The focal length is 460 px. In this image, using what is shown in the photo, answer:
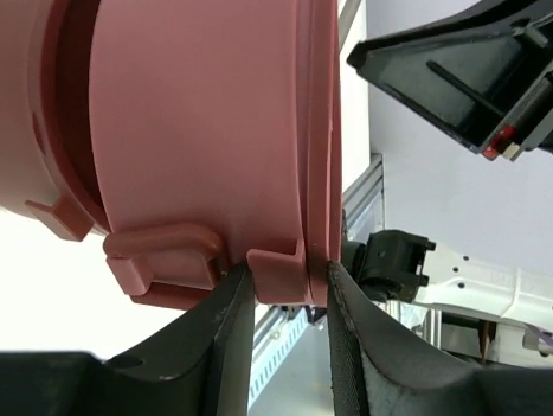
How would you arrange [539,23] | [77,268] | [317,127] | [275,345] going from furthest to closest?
[275,345] → [77,268] → [539,23] → [317,127]

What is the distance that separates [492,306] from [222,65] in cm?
49.3

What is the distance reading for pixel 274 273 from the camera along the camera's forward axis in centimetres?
13.8

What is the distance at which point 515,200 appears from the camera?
0.79m

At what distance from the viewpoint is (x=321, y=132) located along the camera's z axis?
12.2cm

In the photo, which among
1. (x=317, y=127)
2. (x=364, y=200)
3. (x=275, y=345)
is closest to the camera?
(x=317, y=127)

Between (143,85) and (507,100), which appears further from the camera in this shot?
(507,100)

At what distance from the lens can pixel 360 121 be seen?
0.75m

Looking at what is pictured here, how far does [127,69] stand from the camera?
5.07 inches

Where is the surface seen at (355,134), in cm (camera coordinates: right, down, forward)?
(12.7, -11.8, 74.2)

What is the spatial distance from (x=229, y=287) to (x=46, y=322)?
223mm

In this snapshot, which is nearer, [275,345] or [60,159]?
[60,159]

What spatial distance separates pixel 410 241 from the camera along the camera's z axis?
1.837 feet

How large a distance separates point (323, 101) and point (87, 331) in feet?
0.89

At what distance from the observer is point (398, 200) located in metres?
0.90

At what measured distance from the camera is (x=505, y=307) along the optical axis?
0.51m

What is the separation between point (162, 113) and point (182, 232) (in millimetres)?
34

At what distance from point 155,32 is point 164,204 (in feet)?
0.16

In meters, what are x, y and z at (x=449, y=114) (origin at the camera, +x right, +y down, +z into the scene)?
(0.092, -0.050, 0.244)

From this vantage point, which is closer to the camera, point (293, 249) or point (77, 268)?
point (293, 249)

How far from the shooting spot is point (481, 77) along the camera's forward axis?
235mm

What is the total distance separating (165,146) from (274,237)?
4.0 cm

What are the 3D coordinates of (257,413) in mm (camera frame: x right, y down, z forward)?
(-22, 243, 545)
